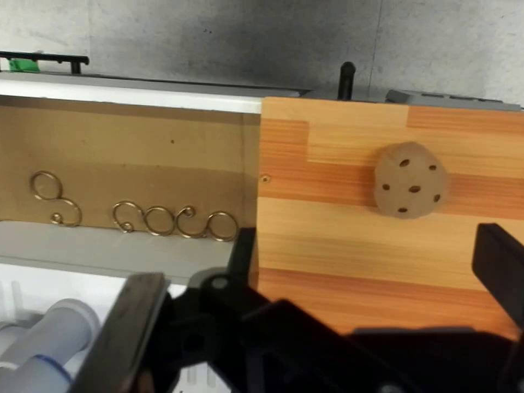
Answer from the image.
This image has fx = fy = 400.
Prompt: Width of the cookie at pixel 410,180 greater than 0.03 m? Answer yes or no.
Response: Yes.

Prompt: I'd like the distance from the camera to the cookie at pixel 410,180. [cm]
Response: Approximately 28.5 cm.

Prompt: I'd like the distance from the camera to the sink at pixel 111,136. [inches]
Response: Its depth is about 16.3 in.

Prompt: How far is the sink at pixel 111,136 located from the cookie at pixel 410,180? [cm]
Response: Around 30.6 cm, point to point.

